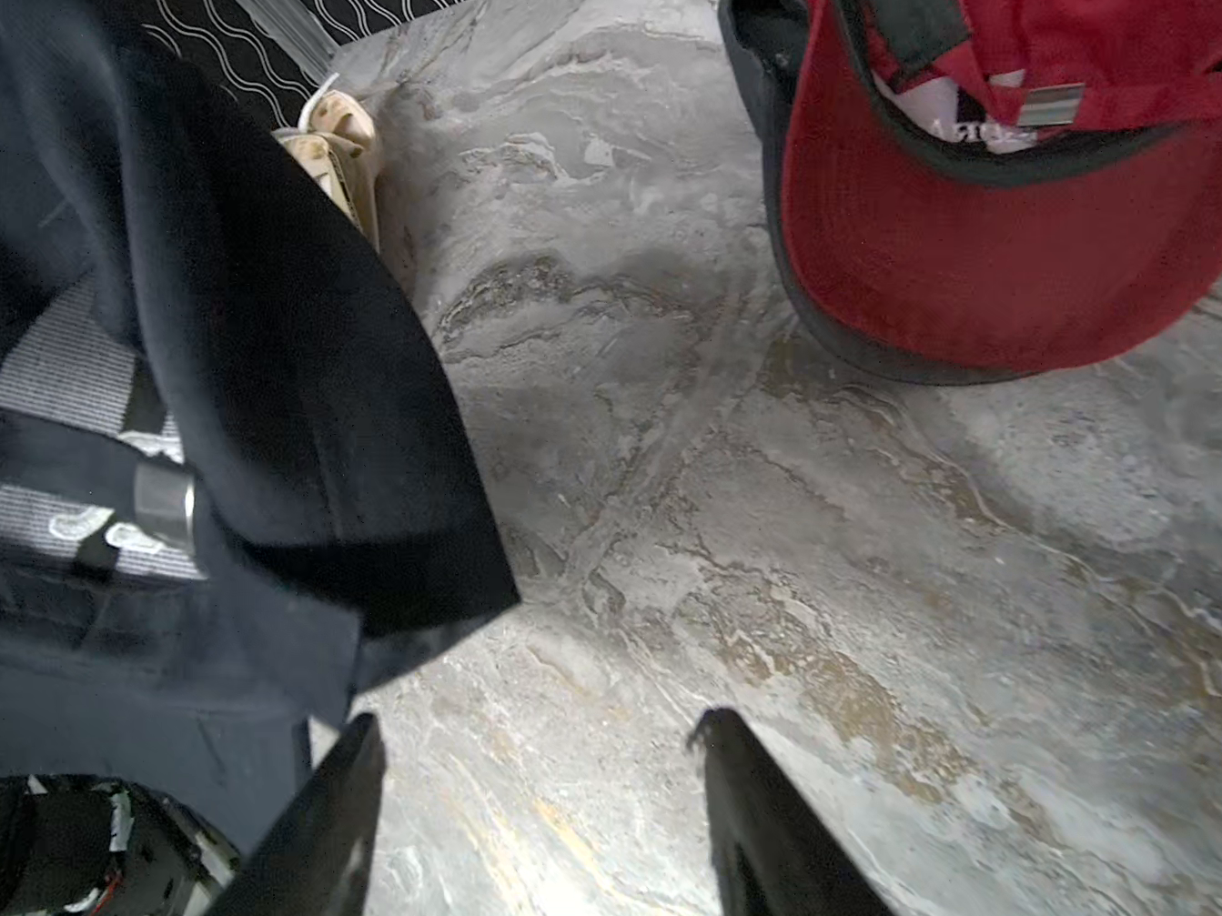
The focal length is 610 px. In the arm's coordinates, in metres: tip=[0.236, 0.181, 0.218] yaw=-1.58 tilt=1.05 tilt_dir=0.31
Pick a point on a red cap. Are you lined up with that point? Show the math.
Red cap: pixel (1081, 29)
Going straight down, the gripper lands at: (795, 758)
Error right in the image ~ 0.178 m
Error up in the image ~ 0.266 m
Image right, in the arm's axes = (cos(yaw), sin(yaw)) = (cos(-1.58), sin(-1.58)) = (-0.009, -1.000)
Image up, in the arm's axes = (-sin(yaw), cos(yaw)) = (1.000, -0.009)
Move = error right * image right + error up * image up = 0.178 * (-0.009, -1.000) + 0.266 * (1.000, -0.009) = (0.264, -0.180) m
New position = tip + move = (0.236, 0.181) + (0.264, -0.180) = (0.500, 0.001) m
Length of the move = sqrt(0.264**2 + (-0.180)**2) = 0.320 m
Lined up (within 0.02 m)? 0.320 >= 0.02, so no
